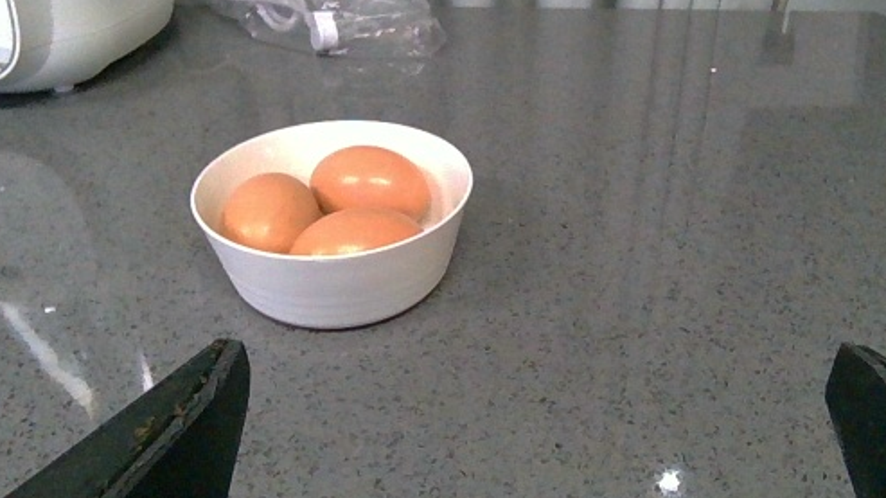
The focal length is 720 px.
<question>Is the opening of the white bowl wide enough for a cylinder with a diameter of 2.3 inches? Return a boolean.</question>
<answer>true</answer>
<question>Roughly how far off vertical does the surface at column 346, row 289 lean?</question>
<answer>15 degrees</answer>
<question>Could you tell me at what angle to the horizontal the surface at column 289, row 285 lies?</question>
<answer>74 degrees</answer>
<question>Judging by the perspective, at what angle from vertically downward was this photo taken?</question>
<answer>56 degrees</answer>
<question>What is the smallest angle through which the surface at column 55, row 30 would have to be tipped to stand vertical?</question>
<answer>4 degrees</answer>
